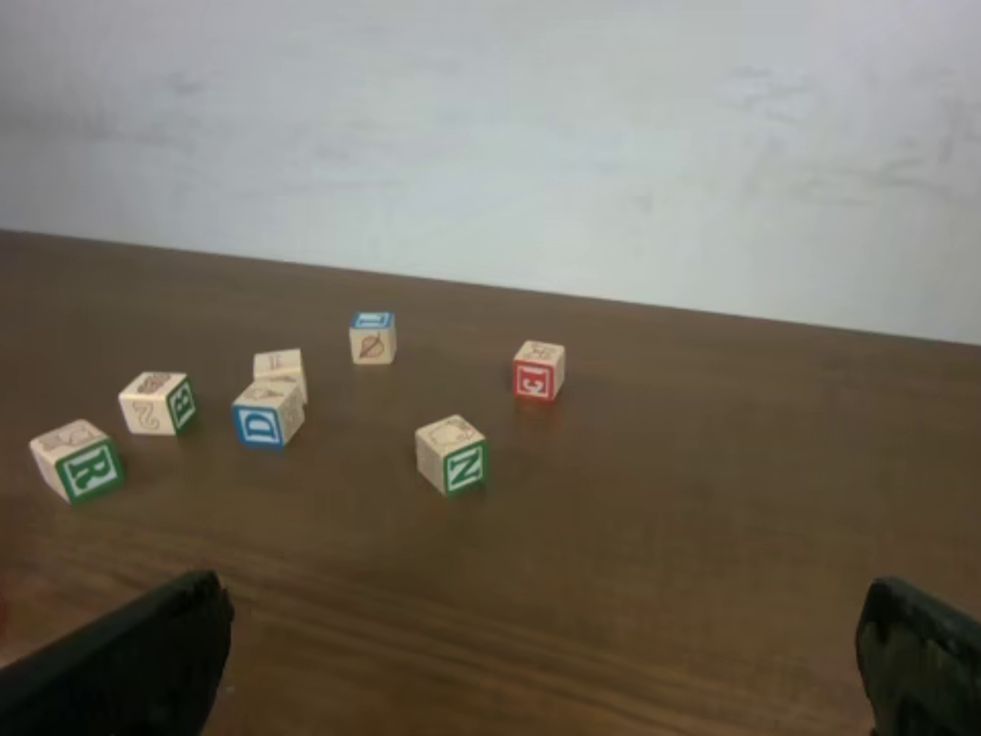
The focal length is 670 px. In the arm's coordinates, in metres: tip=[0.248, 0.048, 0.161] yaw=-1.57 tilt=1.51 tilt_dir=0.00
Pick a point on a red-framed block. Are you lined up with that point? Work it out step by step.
Red-framed block: pixel (536, 369)
Going straight down, the gripper lands: below the picture
Gap right in the picture ≈ -0.004 m
Gap up in the picture ≈ 0.339 m
Picture right, in the arm's axes = (cos(yaw), sin(yaw)) = (cos(-1.57), sin(-1.57)) = (0.001, -1.000)
Picture up, in the arm's axes = (-sin(yaw), cos(yaw)) = (1.000, 0.001)
Move = gap right × picture right + gap up × picture up = -0.004 × (0.001, -1.000) + 0.339 × (1.000, 0.001) = (0.339, 0.004) m
Target = tip + move = (0.248, 0.048) + (0.339, 0.004) = (0.587, 0.052) m
Length of the move = √(0.339² + 0.004²) = 0.339 m
Lined up (within 0.02 m)? 0.339 ≥ 0.02, so no
